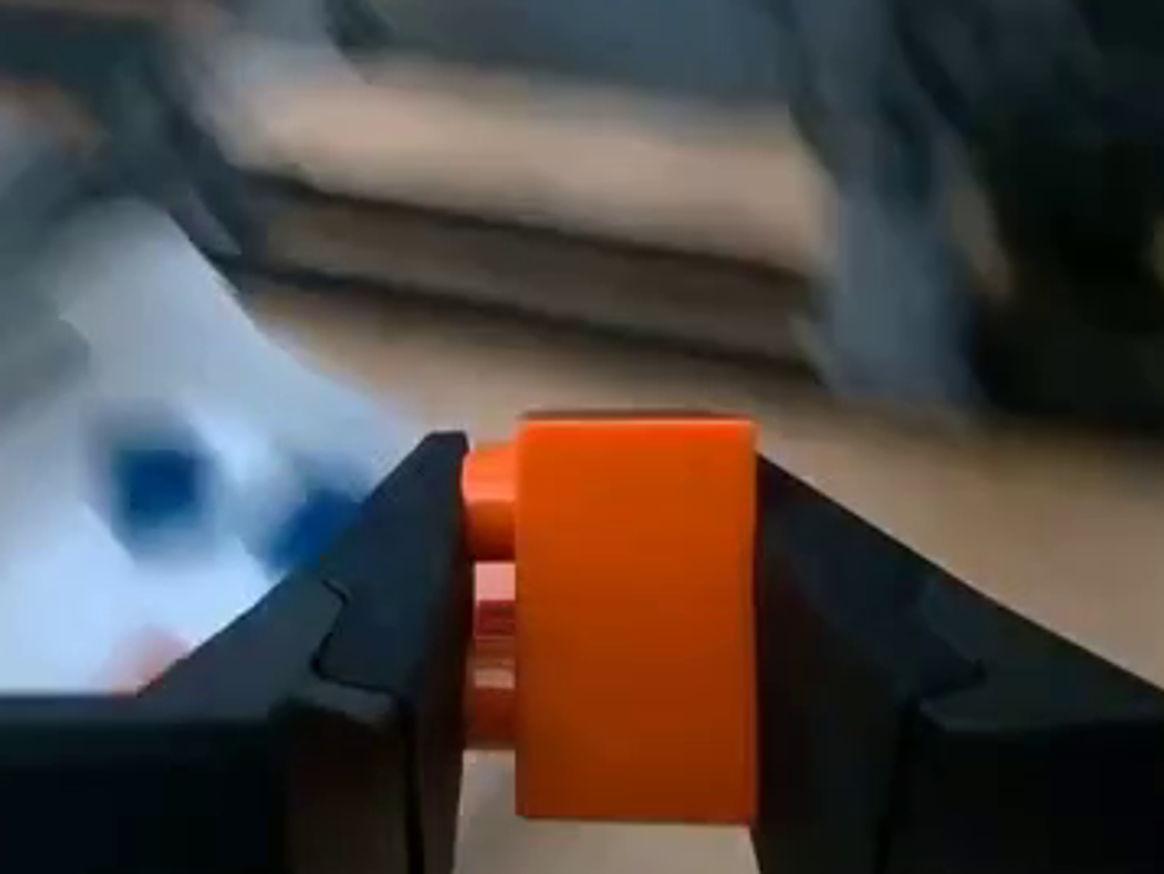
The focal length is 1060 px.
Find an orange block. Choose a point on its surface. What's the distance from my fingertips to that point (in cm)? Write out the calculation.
Where the fingertips would meet: at (582, 500), depth: about 11.0 cm
Orange block: at (640, 484), depth: about 8.4 cm
Forward = object depth - fingertip depth = 8.4 - 11.0 = -2.6 cm
Right of the fingertips: about 0.2 cm
Down from the fingertips: about -0.6 cm
Distance = sqrt(forward^2 + right^2 + down^2) = sqrt((-2.6)^2 + 0.2^2 + (-0.6)^2) = 2.7 cm
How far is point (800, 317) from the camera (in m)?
0.411
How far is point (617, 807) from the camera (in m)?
0.082
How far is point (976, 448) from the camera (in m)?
0.377
